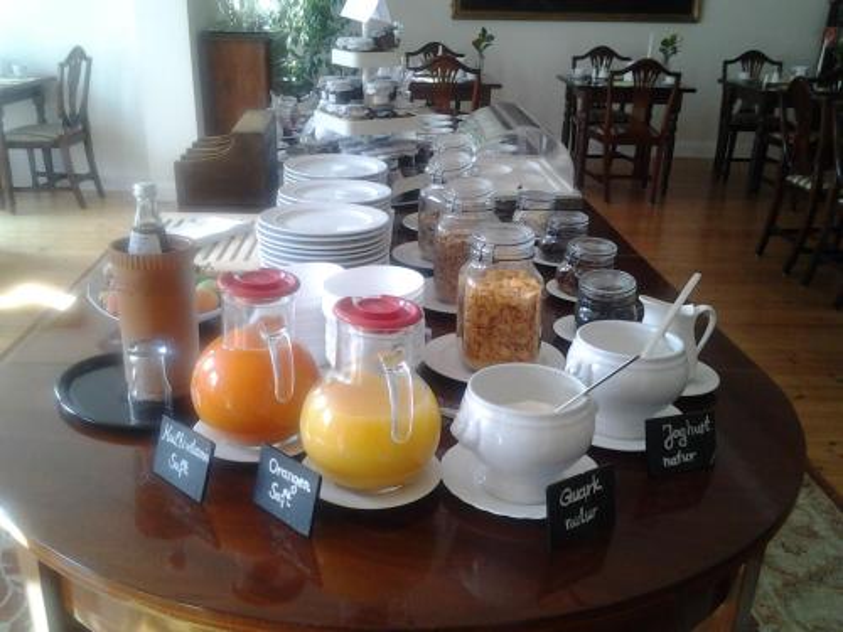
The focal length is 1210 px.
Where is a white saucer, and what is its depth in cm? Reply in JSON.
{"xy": [479, 498], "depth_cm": 138.3}
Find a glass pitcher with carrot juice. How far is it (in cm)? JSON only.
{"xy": [255, 361], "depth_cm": 142.0}
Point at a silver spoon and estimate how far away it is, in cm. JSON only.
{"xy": [649, 342], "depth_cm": 146.5}
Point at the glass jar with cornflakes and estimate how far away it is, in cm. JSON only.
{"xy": [499, 299], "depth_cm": 162.7}
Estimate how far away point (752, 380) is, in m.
1.72
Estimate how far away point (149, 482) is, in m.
1.42
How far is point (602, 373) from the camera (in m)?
1.47
